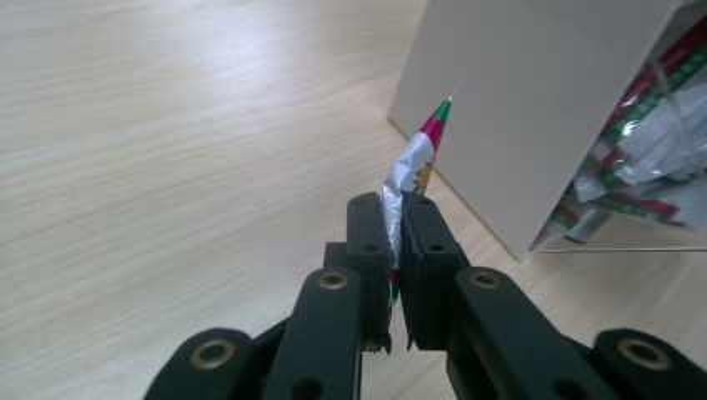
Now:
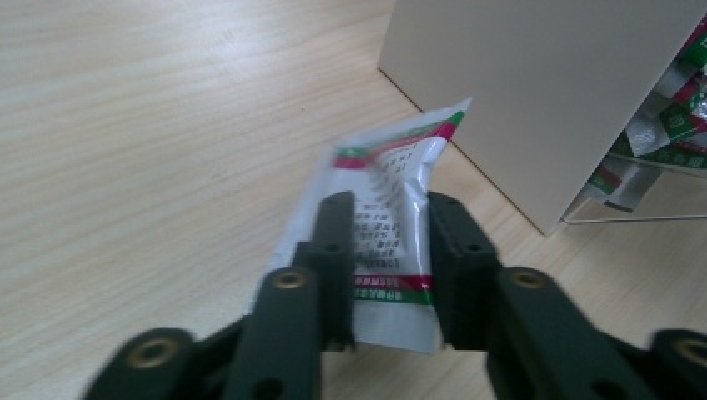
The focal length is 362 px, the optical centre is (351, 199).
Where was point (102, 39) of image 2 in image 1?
[171, 91]
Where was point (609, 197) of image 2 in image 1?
[569, 232]
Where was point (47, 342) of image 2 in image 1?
[140, 323]
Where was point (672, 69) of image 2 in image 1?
[601, 140]
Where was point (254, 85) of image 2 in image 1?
[288, 131]
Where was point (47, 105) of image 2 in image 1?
[133, 144]
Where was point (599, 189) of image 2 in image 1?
[562, 225]
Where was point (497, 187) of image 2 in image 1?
[481, 220]
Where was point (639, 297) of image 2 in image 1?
[594, 314]
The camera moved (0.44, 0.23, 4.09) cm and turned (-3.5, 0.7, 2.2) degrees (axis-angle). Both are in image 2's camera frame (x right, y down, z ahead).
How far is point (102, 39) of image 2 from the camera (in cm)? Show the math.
In image 1: (171, 91)
Lens distortion: small
With the camera's turn undone = (171, 91) rotated by (3.5, -0.7, -2.2) degrees = (157, 73)
Disparity in x = 157 - 102 = 55 px
Pixels from centre = 157 - 351 = -194 px
Depth = (focal length · move right - pixels from centre · move ahead) / disparity = (362 · 0.44 - (-194) · 4.09) / 55 = (159.28 - (-793.46)) / 55 = 952.74 / 55 = 17.3 cm
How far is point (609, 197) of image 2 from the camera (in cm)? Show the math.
In image 1: (569, 232)
Lens distortion: small
With the camera's turn undone = (569, 232) rotated by (3.5, -0.7, -2.2) degrees = (563, 201)
Disparity in x = 563 - 609 = -46 px
Pixels from centre = 563 - 351 = 212 px
Depth = (focal length · move right - pixels from centre · move ahead) / disparity = (362 · 0.44 - 212 · 4.09) / (-46) = (159.28 - 867.08) / (-46) = -707.8 / (-46) = 15.4 cm
